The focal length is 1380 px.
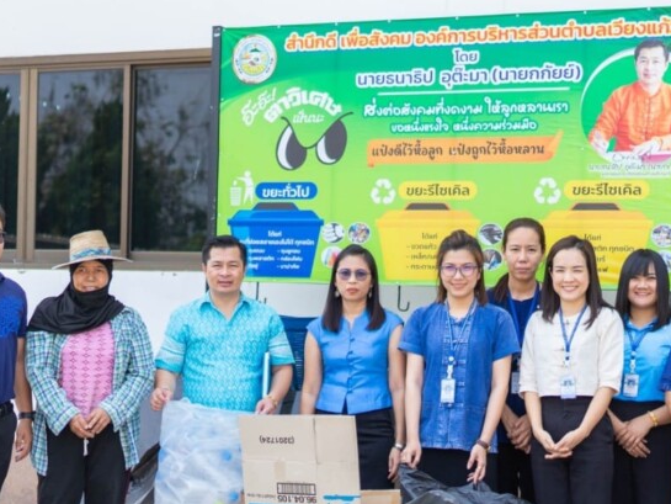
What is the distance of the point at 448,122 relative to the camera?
23.4 feet

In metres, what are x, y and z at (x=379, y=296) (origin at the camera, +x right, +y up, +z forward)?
(0.23, -0.23, 7.18)

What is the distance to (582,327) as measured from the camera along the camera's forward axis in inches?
235

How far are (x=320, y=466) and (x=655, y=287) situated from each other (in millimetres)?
1712

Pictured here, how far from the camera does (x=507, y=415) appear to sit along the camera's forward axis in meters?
6.22

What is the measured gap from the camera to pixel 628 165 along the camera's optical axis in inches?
268

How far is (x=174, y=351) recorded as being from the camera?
615 centimetres

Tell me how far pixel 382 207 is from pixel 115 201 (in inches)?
72.4

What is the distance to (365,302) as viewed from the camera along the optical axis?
6382 mm

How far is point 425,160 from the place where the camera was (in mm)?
7166

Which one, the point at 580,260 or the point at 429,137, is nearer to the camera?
the point at 580,260

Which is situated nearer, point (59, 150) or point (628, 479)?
point (628, 479)

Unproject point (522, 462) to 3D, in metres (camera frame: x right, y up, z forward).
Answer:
(0.85, -0.96, 6.37)

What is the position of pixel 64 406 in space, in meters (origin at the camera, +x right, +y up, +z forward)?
(-1.17, -0.66, 5.90)

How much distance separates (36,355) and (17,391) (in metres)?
0.22

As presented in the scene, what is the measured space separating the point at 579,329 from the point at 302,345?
1732 mm

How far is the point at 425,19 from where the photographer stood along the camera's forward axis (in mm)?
7283

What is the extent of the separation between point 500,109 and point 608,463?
200 centimetres

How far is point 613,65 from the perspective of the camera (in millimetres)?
6843

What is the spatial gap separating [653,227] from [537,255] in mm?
712
